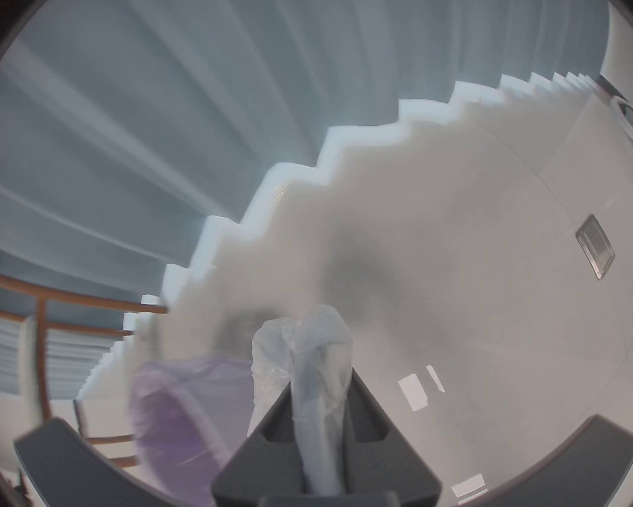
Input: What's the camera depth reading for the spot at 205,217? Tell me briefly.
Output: 501 millimeters or so.
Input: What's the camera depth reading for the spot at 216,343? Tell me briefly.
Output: 424 millimeters or so.
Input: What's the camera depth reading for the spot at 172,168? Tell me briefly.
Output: 274 millimeters or so.
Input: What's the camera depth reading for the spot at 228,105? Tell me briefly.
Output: 298 millimeters or so.
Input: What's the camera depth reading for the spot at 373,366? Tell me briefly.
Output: 290 millimeters or so.
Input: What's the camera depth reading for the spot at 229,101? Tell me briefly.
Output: 288 millimeters or so.
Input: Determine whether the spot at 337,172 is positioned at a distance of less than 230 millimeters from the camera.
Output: nope
